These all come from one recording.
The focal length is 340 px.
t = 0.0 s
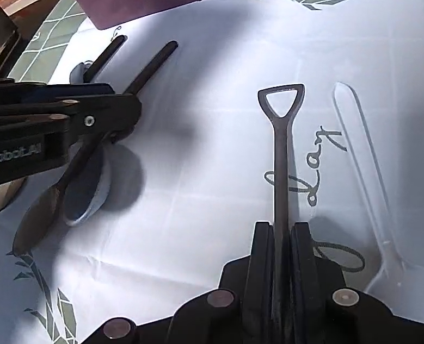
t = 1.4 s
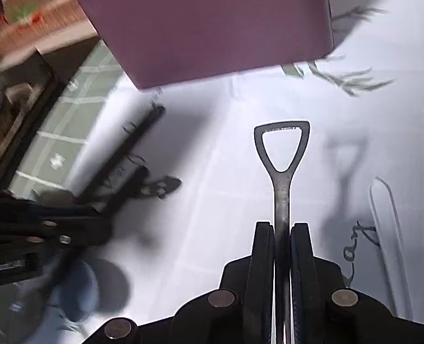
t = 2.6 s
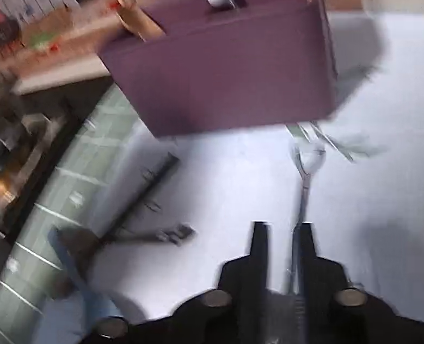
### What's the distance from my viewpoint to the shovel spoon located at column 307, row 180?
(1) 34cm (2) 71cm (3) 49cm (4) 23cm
4

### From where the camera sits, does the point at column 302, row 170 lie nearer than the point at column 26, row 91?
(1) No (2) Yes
2

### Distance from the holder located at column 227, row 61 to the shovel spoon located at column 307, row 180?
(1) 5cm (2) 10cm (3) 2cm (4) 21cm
2

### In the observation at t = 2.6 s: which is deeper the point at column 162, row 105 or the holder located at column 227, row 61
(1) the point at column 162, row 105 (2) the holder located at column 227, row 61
1

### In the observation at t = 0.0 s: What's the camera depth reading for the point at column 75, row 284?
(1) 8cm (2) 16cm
2

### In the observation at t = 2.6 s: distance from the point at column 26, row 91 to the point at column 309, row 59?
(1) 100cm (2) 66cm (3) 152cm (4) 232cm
2

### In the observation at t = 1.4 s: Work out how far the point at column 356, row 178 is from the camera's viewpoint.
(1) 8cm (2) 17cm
2

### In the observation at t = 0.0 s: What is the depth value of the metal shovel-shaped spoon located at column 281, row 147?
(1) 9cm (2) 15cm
2

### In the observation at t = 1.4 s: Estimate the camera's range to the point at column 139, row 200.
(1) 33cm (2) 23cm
2

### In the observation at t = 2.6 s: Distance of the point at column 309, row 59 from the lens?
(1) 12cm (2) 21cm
2

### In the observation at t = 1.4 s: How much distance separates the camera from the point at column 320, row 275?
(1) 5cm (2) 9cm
2

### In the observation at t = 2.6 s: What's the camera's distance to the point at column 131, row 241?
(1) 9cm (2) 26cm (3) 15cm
2

